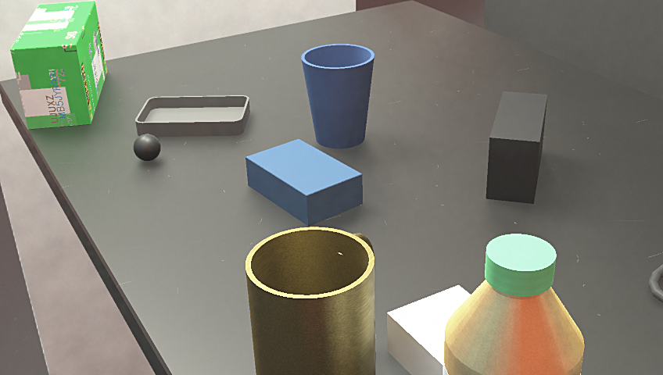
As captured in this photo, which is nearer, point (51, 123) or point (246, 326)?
point (246, 326)

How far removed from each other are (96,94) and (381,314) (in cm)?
50.6

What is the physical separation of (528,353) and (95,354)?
4.061ft

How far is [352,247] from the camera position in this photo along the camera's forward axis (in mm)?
490

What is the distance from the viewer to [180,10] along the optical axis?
1.289 m

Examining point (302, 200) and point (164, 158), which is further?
point (164, 158)

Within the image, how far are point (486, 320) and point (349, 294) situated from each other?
9.7 cm

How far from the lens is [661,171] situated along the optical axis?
0.749m

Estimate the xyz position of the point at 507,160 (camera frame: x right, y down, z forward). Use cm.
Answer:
(14.6, -2.3, 69.3)

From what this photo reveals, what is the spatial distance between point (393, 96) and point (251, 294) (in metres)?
0.507

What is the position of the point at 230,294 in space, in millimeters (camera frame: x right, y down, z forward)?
(-74, 78, 604)

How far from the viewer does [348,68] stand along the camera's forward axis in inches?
30.06

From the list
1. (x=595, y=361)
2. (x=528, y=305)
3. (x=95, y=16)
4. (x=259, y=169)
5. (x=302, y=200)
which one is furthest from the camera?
(x=95, y=16)

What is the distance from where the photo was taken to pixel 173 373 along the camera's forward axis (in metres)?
0.531

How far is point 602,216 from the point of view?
2.239 ft

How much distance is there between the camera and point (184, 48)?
1096 mm

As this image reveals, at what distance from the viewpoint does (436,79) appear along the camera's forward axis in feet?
3.177
